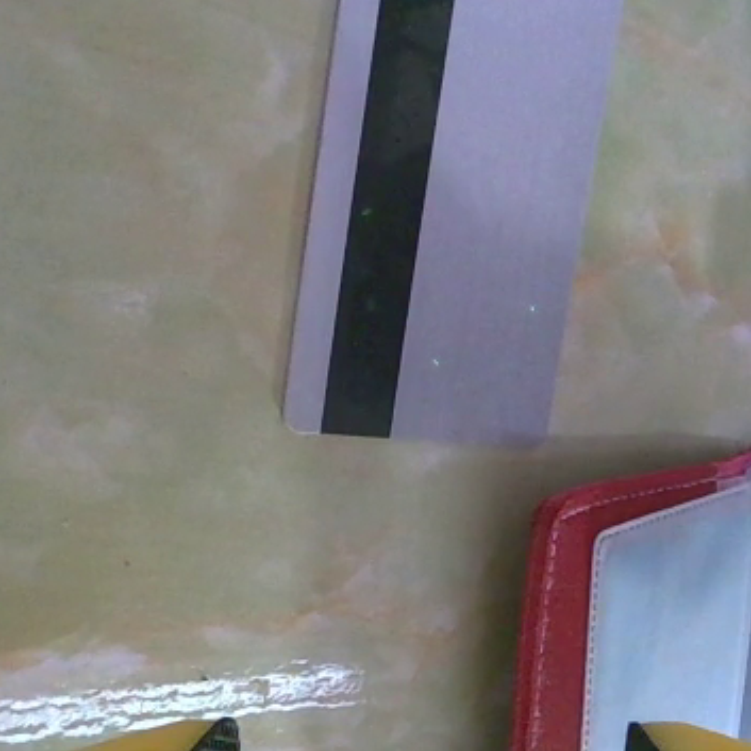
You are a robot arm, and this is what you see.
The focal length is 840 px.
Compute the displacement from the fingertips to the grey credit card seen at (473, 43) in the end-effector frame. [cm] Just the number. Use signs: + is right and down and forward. (0.6, -6.4, 7.4)
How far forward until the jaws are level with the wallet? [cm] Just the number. 7.5
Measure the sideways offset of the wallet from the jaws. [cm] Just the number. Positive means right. 6.7
